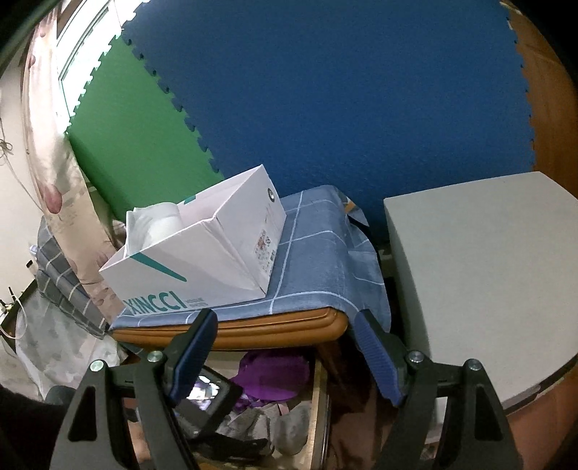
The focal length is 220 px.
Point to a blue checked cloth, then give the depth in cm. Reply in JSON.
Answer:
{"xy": [318, 253], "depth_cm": 29.1}

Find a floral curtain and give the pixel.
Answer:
(61,173)

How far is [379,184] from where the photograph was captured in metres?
0.514

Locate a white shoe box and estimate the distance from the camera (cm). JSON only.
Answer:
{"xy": [202, 253], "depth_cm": 22.7}

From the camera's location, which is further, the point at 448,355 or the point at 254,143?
the point at 254,143

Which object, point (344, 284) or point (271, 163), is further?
point (271, 163)

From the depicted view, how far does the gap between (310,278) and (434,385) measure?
19.9cm

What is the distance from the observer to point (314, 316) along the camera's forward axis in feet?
0.684

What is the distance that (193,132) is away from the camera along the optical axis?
0.526m

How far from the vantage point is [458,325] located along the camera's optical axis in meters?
0.154

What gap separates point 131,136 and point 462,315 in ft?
2.992

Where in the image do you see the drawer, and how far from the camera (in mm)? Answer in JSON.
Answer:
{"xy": [320, 404], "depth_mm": 258}

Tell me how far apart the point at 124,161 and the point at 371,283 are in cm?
87.5

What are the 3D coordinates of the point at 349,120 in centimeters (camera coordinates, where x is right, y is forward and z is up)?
(14.8, 44.1, 29.8)

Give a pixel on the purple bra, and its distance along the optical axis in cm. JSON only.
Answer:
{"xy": [274, 376], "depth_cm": 32.0}

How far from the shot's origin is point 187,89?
0.431 metres

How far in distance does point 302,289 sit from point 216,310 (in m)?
0.116

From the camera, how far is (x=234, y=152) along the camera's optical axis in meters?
0.546

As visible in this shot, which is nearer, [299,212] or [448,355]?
[448,355]

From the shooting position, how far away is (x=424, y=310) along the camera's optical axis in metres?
0.189

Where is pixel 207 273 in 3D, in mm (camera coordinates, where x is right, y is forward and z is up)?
(-90, 242, -28)

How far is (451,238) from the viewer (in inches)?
9.69
